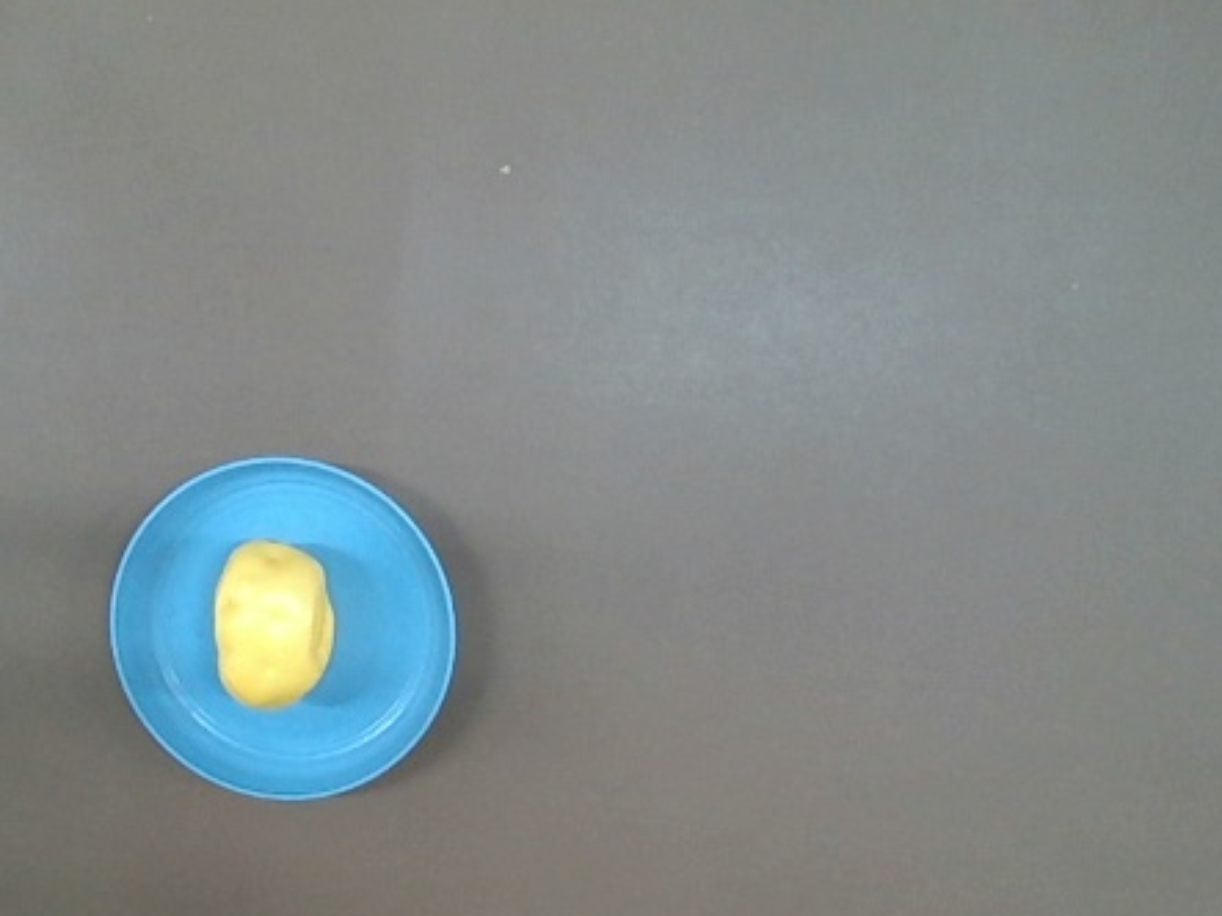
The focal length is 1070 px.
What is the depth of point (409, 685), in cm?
61.2
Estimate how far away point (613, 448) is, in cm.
59.7
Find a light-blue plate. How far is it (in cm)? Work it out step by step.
Pixel: (371, 707)
Opposite edges: (111, 629), (456, 629)
Span in the image = 456 - 111 = 345 px
Actual span ≈ 20.1 cm
Depth = focal length * actual span / span in the image = 1070 * 20.1 / 345 = 62.3 cm
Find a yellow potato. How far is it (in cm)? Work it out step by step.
Pixel: (274, 608)
Opposite edges: (275, 544), (275, 707)
Span in the image = 707 - 544 = 163 px
Actual span ≈ 8.9 cm
Depth = focal length * actual span / span in the image = 1070 * 8.9 / 163 = 58.4 cm
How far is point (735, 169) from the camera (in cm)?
56.9
